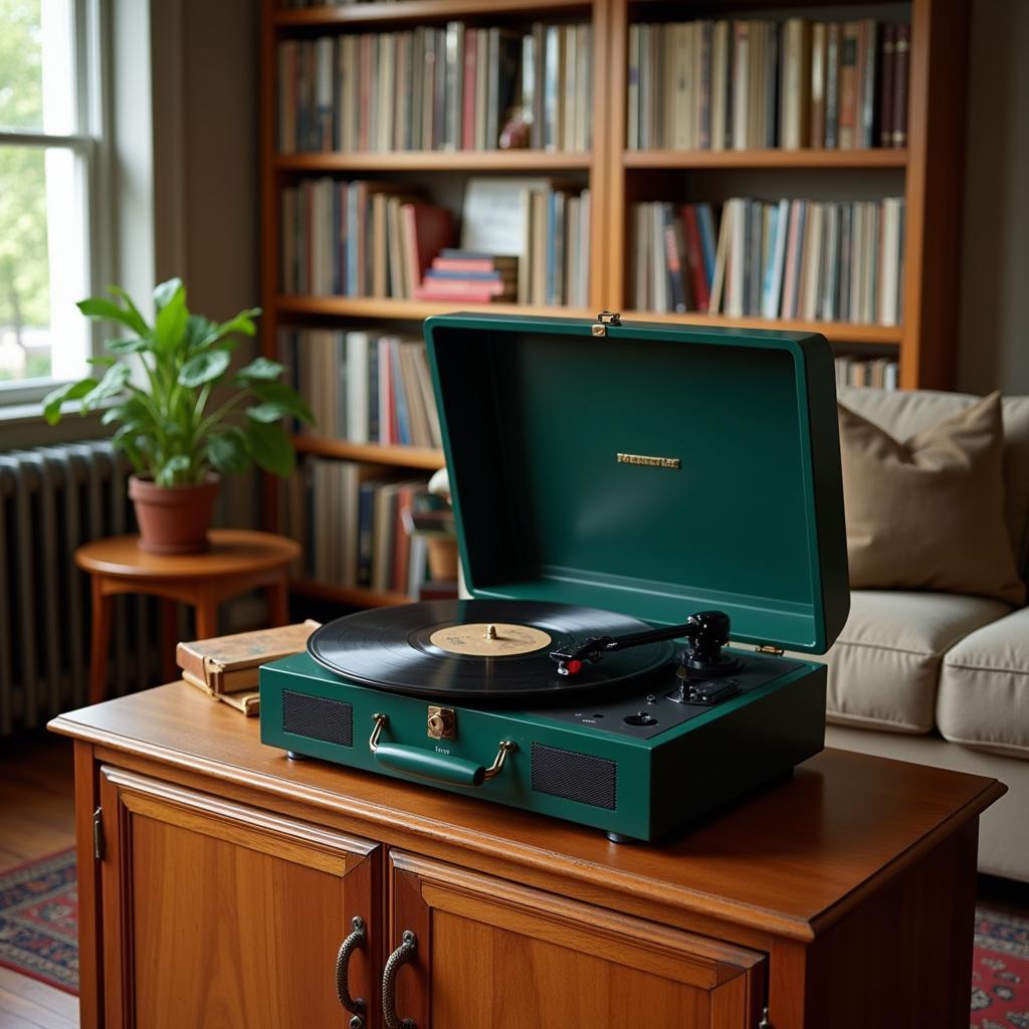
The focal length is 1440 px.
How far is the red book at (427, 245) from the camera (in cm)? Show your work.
Edges: (407, 202), (417, 291)
Real size ≈ 23.6 cm
Size in pixels = √((417 - 407)² + (291 - 202)²) = 90 px
Depth = focal length × real size / size in pixels = 1440 × 23.6 / 90 = 377.6 cm
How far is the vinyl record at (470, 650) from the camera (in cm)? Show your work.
Edges: (306, 650), (677, 650)
Real size ≈ 39.3 cm
Size in pixels = 677 - 306 = 371 px
Depth = focal length × real size / size in pixels = 1440 × 39.3 / 371 = 152.5 cm
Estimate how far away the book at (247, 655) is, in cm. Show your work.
Edges: (176, 651), (320, 625)
Real size ≈ 18.2 cm
Size in pixels = √((320 - 176)² + (651 - 625)²) = 146 px
Depth = focal length × real size / size in pixels = 1440 × 18.2 / 146 = 179.5 cm
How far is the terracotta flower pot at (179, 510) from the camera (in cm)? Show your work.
Edges: (129, 494), (218, 494)
Real size ≈ 20.1 cm
Size in pixels = 218 - 129 = 89 px
Depth = focal length × real size / size in pixels = 1440 × 20.1 / 89 = 325.2 cm
